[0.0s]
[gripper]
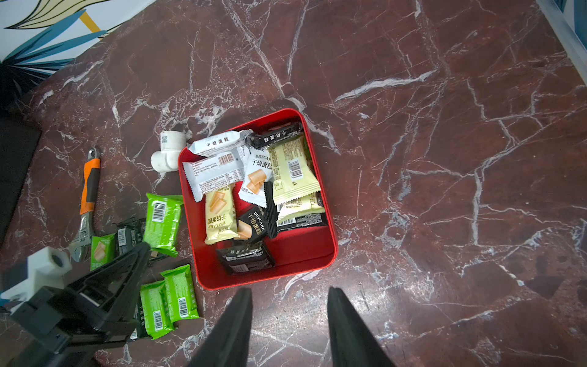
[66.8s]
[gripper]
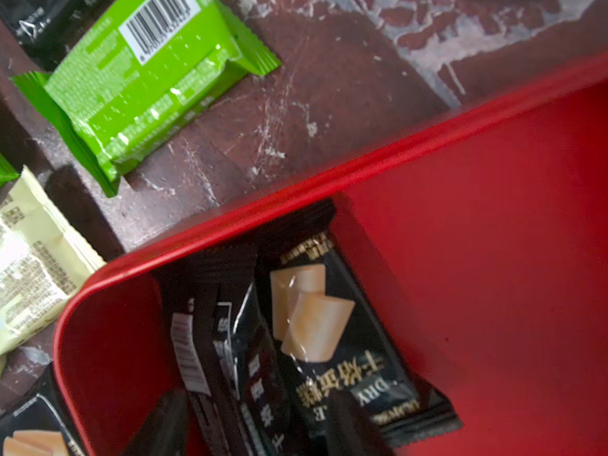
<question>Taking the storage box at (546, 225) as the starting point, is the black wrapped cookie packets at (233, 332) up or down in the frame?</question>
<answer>Down.</answer>
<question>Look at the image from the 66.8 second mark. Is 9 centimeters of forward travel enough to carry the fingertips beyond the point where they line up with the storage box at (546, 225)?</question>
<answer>Yes.</answer>
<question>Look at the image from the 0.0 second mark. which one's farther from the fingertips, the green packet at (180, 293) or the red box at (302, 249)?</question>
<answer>The green packet.</answer>
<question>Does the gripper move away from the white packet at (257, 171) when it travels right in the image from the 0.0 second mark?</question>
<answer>Yes.</answer>
